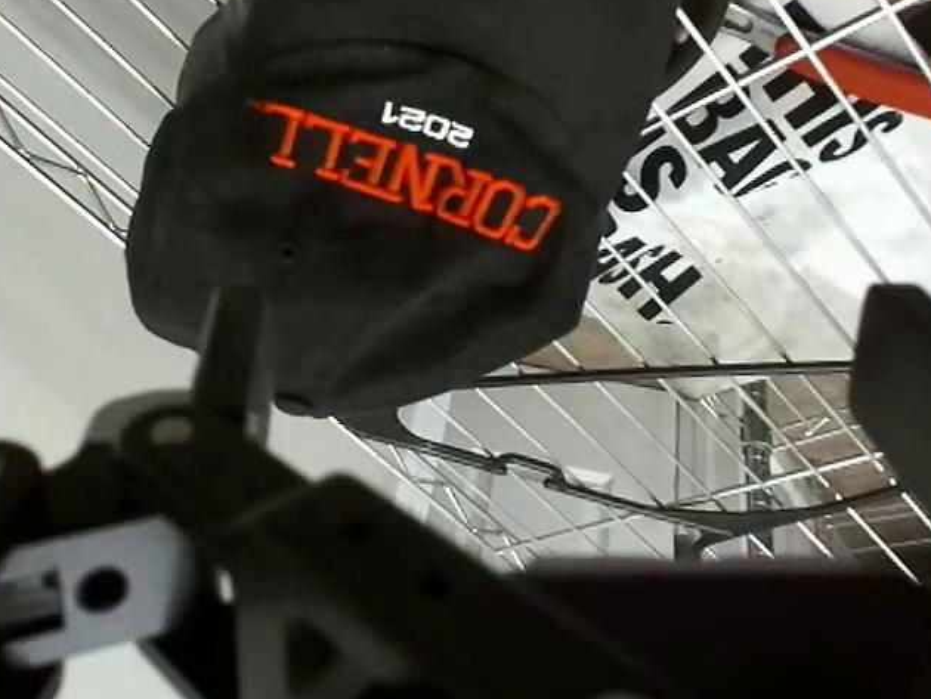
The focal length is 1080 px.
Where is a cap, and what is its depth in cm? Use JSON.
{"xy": [420, 67], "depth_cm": 36.5}
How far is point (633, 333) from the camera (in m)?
0.893
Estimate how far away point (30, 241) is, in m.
0.765
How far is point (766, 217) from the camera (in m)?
0.784
